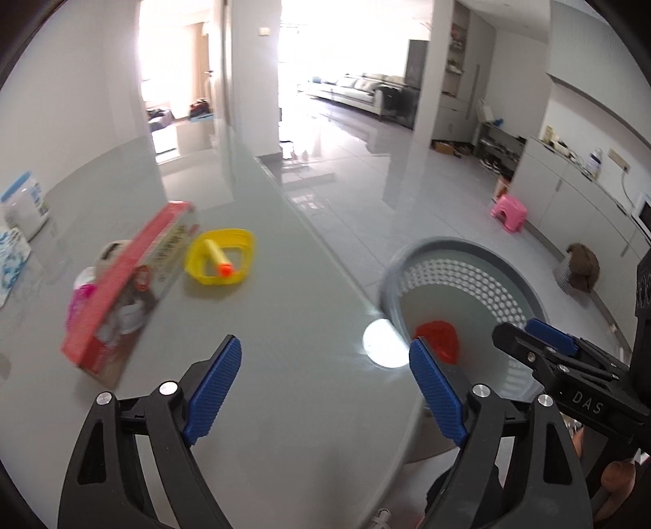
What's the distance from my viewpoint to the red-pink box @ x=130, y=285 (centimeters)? About 16.8 cm
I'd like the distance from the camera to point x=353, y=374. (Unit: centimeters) About 18.8 cm
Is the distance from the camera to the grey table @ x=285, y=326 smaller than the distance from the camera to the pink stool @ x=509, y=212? Yes
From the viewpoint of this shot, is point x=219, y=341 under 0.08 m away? No
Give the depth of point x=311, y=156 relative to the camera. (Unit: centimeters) About 241.1 cm
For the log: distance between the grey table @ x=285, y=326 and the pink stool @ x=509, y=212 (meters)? About 2.277 m
